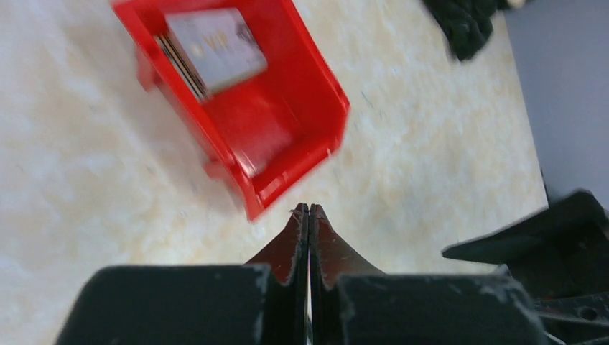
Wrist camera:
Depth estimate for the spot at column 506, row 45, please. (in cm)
54.9 centimeters
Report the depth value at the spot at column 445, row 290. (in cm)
3.3 centimeters
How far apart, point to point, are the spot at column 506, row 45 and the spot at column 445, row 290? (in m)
0.662 meters
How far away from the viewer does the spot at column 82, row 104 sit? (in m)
0.238 meters
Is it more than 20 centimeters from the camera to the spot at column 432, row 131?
Yep
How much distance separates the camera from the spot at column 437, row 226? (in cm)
44.0 centimeters
